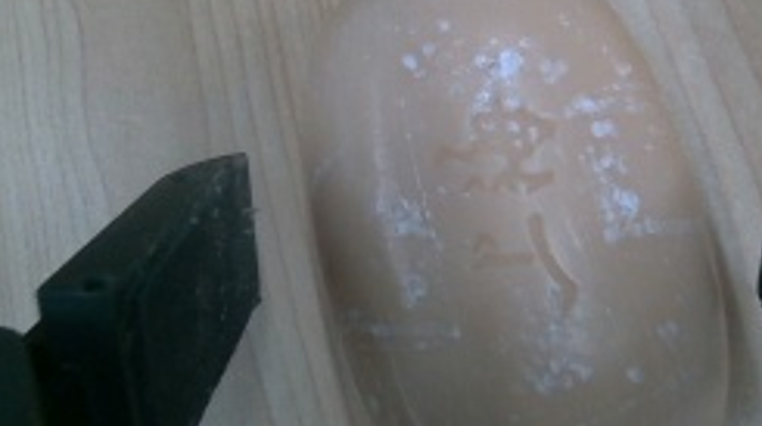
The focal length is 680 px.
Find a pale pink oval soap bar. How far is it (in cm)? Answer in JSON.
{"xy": [514, 228], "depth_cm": 9.1}
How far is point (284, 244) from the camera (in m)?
0.119
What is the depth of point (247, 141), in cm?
12.3
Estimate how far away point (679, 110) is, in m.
0.122
